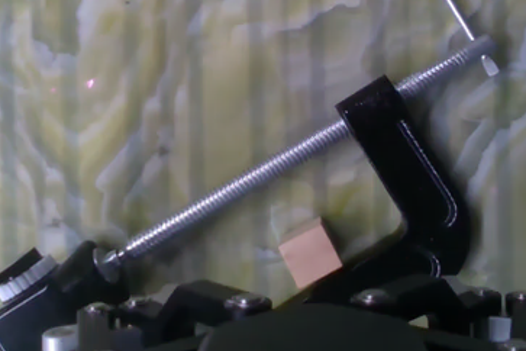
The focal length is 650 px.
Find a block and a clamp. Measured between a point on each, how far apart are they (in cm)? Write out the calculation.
Block: pixel (309, 253), depth ≈ 38.4 cm
Clamp: pixel (413, 171), depth ≈ 39.1 cm
Difference in the image plane ≈ 7.8 cm
Depth difference = 39.1 - 38.4 = 0.7 cm
Distance = √(difference in the image plane² + depth difference²) = √(7.8² + 0.7²) = 7.8 cm
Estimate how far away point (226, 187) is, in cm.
39.1
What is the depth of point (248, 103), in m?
0.41
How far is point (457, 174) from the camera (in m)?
0.41
